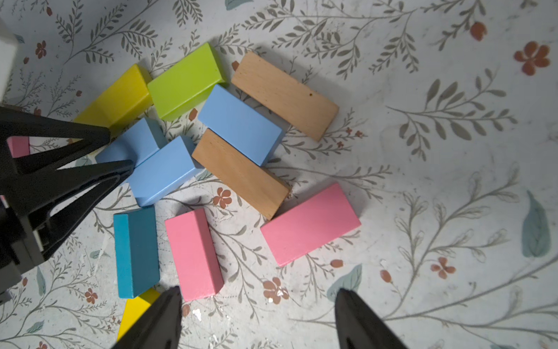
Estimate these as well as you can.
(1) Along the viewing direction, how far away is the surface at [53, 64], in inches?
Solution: About 8.6 inches
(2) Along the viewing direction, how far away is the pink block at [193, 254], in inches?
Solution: About 6.9 inches
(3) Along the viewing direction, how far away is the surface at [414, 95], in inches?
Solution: About 6.2 inches
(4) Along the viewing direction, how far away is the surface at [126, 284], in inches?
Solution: About 6.8 inches
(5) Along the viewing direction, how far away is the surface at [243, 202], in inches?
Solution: About 7.2 inches
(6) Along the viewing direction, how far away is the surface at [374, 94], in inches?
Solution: About 6.4 inches
